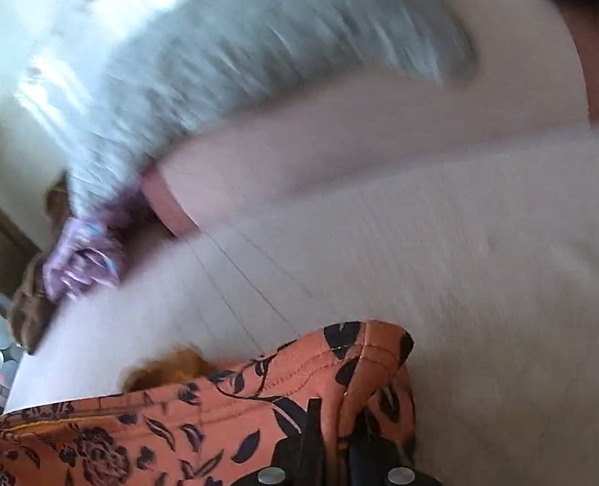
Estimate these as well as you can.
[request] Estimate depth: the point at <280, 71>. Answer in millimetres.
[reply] The point at <280, 71> sits about 335 millimetres away.
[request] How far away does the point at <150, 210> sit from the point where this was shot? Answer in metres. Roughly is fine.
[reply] Maybe 0.64 metres.
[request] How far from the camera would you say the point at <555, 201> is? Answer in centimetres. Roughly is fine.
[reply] Around 26 centimetres.
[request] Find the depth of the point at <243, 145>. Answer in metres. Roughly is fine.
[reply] Depth: 0.42 metres.
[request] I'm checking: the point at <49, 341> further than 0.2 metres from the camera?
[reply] yep
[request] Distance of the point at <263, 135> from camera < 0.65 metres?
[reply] yep
